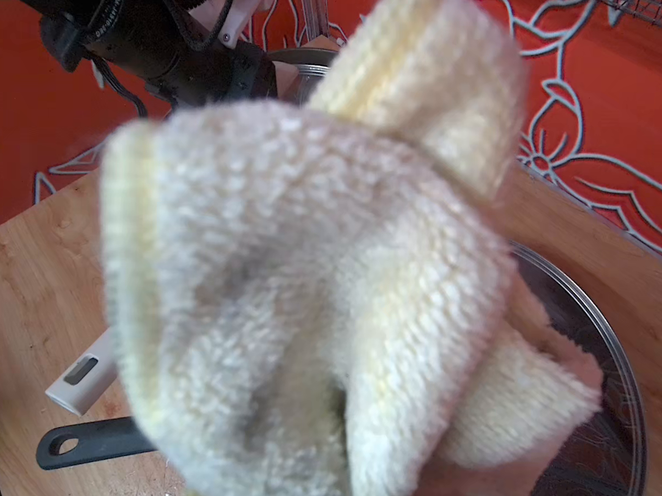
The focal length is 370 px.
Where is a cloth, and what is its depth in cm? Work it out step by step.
Location: (315, 286)
Endpoints: (115, 339), (508, 244)
Span in the image = √((508 − 115)² + (339 − 244)²) = 404 px
True span ≈ 6.4 cm
Depth = focal length × true span / span in the image = 370 × 6.4 / 404 = 5.9 cm
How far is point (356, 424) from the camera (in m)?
0.070
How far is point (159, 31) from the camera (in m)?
0.248
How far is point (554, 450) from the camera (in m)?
0.083
